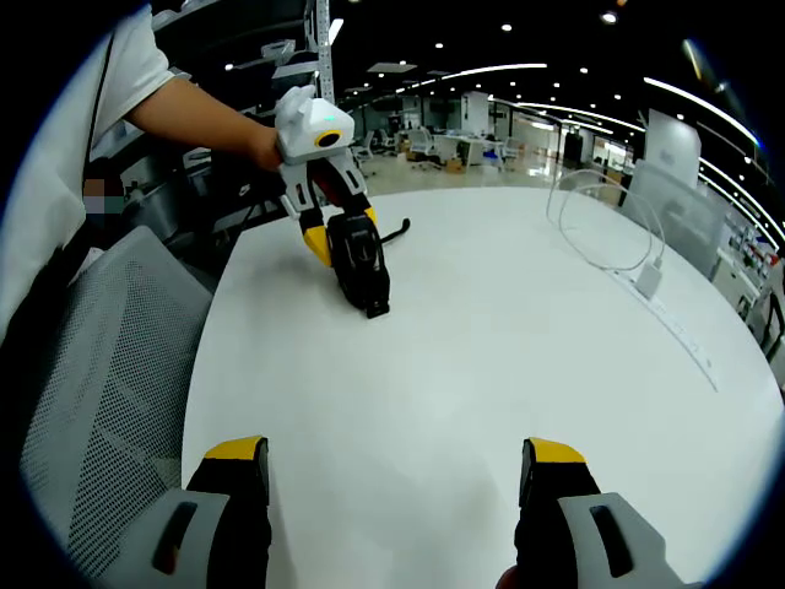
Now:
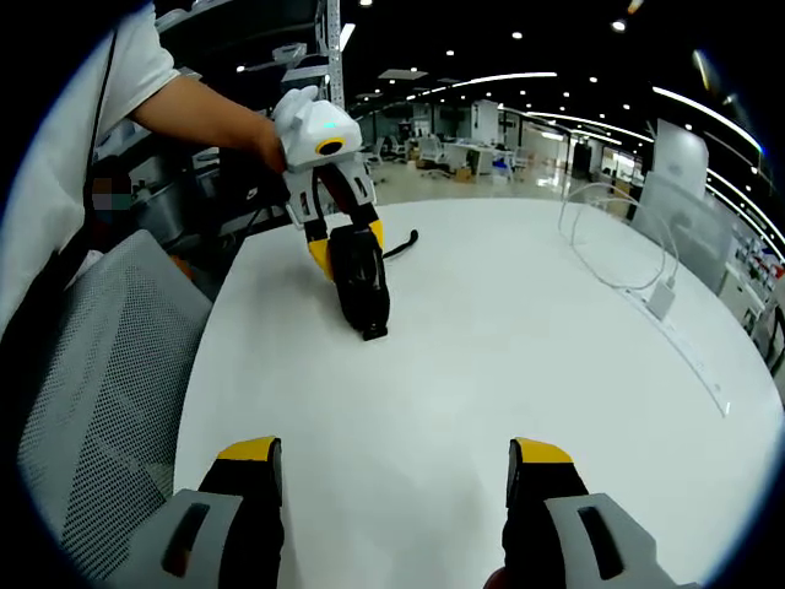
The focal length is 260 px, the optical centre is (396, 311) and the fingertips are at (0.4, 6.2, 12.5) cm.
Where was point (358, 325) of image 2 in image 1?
[360, 304]
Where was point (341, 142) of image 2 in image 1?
[339, 134]
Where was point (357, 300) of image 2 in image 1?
[357, 280]
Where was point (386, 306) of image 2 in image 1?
[387, 285]
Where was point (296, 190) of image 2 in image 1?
[292, 182]
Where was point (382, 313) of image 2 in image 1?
[383, 291]
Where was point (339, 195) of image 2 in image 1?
[329, 189]
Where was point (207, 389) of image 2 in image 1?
[210, 382]
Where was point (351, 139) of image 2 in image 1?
[347, 131]
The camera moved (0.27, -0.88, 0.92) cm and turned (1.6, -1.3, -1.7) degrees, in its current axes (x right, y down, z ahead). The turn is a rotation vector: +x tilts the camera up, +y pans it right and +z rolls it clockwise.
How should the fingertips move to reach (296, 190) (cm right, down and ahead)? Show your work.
Same point in image 1: (292, 182)
Lens distortion: too large to triangulate
Depth ≈ 23.9 cm
Right of the camera ≈ -10.6 cm
Down from the camera ≈ -12.8 cm
From the fingertips = (right, down, depth) - fingertips = (-10.6, -12.8, 23.9) - (0.4, 6.2, 12.5) = (-11.0, -19.0, 11.4) cm
Is that point where the fingertips would close? no
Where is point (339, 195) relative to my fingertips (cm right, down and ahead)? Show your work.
Same point in image 1: (329, 189)
Lens distortion: small
Corrected for the turn = (329, 189) rotated by (-1.6, 1.3, 1.7) degrees = (340, 197)
Disparity in y = 197 - 195 = 2 px, too small to triangulate
Depth ≈ 27.5 cm
Right of the camera ≈ -6.6 cm
Down from the camera ≈ -13.5 cm
From the fingertips = (right, down, depth) - fingertips = (-6.6, -13.5, 27.5) - (0.4, 6.2, 12.5) = (-7.0, -19.7, 15.0) cm
Is that point where the fingertips would close? no
